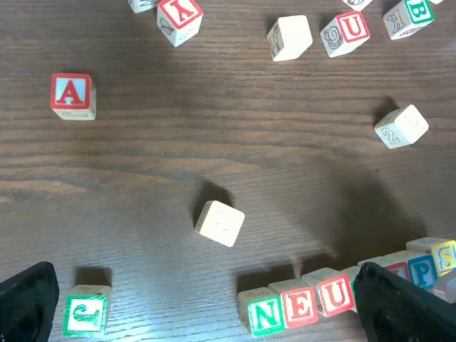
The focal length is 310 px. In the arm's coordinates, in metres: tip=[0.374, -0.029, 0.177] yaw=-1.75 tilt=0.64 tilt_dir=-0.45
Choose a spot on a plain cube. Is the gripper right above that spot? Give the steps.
Plain cube: pixel (289, 36)
Spot straight below the gripper: (161, 240)
Gap right in the image: about 0.110 m
Gap up in the image: about 0.189 m
Image right, in the arm's axes = (cos(yaw), sin(yaw)) = (cos(-1.75), sin(-1.75)) = (-0.178, -0.984)
Image up, in the arm's axes = (-sin(yaw), cos(yaw)) = (0.984, -0.178)
Move = gap right * image right + gap up * image up = 0.110 * (-0.178, -0.984) + 0.189 * (0.984, -0.178) = (0.166, -0.142) m
New position = tip + move = (0.374, -0.029) + (0.166, -0.142) = (0.540, -0.171) m
Length of the move = sqrt(0.166^2 + (-0.142)^2) = 0.218 m
Lined up (within 0.02 m)? 0.218 >= 0.02, so no
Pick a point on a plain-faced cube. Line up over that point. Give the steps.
Plain-faced cube: pixel (403, 126)
Spot straight below the gripper: (161, 240)
Gap right in the image: about 0.227 m
Gap up in the image: about 0.109 m
Image right, in the arm's axes = (cos(yaw), sin(yaw)) = (cos(-1.75), sin(-1.75)) = (-0.178, -0.984)
Image up, in the arm's axes = (-sin(yaw), cos(yaw)) = (0.984, -0.178)
Move = gap right * image right + gap up * image up = 0.227 * (-0.178, -0.984) + 0.109 * (0.984, -0.178) = (0.067, -0.243) m
New position = tip + move = (0.374, -0.029) + (0.067, -0.243) = (0.441, -0.272) m
Length of the move = sqrt(0.067^2 + (-0.243)^2) = 0.252 m
Lined up already (within 0.02 m)? 0.252 >= 0.02, so no
